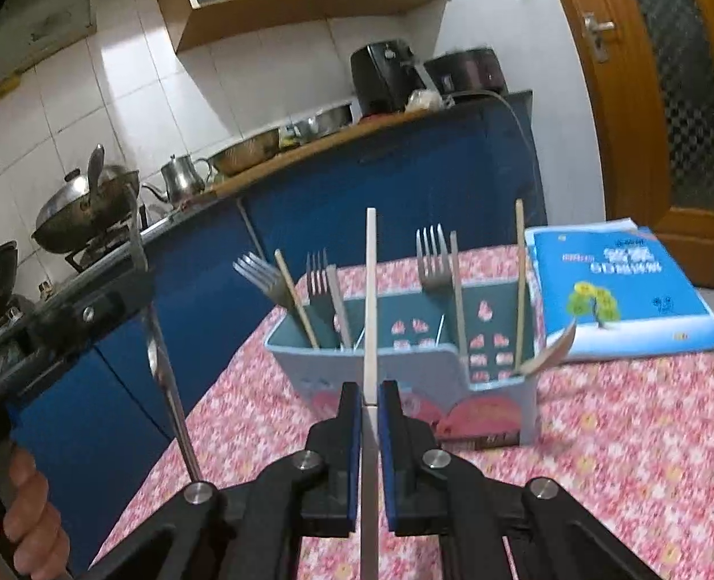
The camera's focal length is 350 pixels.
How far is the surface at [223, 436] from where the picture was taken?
33.8 centimeters
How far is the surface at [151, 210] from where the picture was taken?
95.6 centimeters
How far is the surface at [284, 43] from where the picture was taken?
108.8 centimeters
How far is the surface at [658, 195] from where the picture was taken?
89.4 centimeters
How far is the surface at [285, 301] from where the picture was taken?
29.4 centimeters
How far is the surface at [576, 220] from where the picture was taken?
132.3 centimeters
